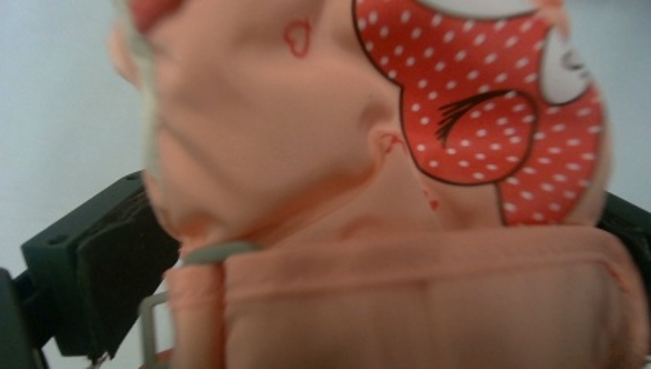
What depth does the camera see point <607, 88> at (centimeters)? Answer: Somewhere near 14.4 centimeters.
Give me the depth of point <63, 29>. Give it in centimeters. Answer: 14.0 centimeters.
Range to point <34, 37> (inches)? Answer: I'd say 5.5 inches.
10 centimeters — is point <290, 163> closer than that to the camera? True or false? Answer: True
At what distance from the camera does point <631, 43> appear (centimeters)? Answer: Roughly 14.9 centimeters.
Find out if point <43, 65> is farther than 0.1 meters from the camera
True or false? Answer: True
